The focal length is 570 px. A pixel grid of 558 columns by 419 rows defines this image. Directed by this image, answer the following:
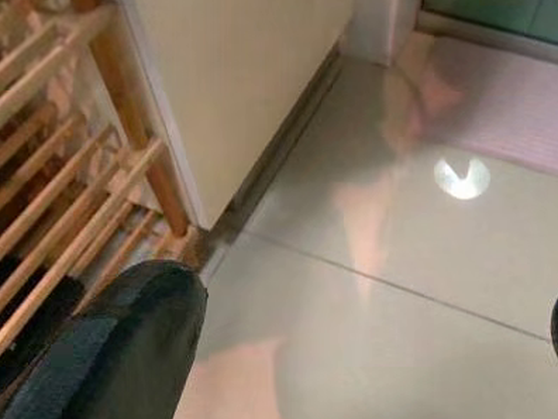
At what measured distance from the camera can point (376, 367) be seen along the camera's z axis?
76.3cm

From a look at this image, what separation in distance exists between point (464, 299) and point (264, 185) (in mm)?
364

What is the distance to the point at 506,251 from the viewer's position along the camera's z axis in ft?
2.76

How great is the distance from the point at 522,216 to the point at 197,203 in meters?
0.50

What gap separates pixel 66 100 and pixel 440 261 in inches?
21.46

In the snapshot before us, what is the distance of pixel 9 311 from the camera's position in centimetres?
59.2

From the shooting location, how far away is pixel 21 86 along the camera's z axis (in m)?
0.48

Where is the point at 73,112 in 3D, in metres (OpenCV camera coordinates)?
(-0.208, -0.098, 0.619)

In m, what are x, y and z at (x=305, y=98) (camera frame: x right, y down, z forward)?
(0.048, -0.198, 1.038)

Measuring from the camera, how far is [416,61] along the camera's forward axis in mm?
1077

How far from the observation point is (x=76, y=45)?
514mm

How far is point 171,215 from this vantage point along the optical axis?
75.6 cm

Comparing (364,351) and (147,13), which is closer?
(147,13)

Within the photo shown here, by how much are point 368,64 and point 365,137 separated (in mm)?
179

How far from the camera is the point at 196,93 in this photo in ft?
2.14

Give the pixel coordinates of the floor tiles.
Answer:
(457, 381)

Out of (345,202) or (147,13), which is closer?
(147,13)
